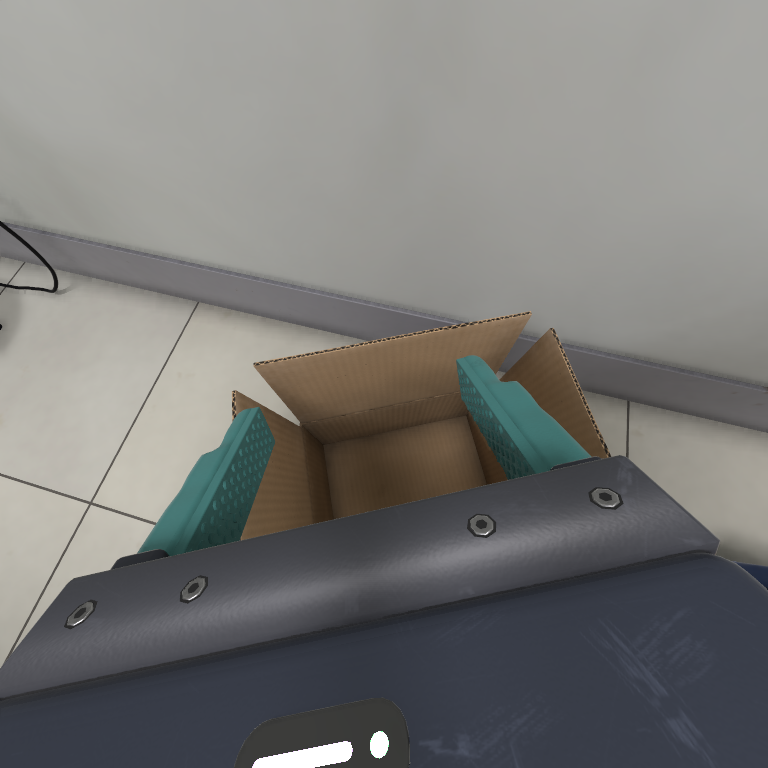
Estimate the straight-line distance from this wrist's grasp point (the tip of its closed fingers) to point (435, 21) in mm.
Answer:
239

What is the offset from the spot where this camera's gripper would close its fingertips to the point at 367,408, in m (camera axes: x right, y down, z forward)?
(-0.010, 0.022, 0.262)

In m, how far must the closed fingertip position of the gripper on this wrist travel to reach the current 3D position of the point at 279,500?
0.20

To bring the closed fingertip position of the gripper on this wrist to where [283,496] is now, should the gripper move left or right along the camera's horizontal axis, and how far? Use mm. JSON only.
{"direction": "left", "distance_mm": 85}

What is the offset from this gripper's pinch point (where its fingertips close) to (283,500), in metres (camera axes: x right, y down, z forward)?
(-0.084, 0.101, 0.165)

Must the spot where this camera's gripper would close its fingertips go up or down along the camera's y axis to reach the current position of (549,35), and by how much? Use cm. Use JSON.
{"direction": "up", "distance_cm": 21.3}

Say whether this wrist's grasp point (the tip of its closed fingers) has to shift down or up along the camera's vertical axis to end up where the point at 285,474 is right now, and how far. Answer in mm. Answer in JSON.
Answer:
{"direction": "down", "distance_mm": 82}

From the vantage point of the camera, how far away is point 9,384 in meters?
0.61

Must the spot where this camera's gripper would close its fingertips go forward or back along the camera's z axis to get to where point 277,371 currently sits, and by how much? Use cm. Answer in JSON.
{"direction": "forward", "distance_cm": 14.2}

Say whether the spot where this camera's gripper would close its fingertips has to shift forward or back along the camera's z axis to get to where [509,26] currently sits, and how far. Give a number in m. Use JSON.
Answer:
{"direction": "forward", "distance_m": 0.048}

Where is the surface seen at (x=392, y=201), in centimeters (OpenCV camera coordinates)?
(0.8, -18.1, 33.5)

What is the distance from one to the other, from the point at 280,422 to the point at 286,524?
10.0cm

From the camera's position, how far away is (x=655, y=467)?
20.83 inches

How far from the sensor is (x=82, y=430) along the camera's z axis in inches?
22.55

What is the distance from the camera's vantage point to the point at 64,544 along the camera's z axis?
511 mm

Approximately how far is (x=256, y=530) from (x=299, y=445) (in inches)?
5.54

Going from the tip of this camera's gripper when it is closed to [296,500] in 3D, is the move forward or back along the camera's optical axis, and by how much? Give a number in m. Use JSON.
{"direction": "forward", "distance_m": 0.194}

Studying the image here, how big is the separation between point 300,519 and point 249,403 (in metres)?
0.14

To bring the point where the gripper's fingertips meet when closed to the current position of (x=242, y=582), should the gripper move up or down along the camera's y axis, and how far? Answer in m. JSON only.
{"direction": "down", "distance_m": 0.026}

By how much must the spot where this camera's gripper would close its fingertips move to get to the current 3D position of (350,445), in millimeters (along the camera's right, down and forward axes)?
(-45, 92, 397)
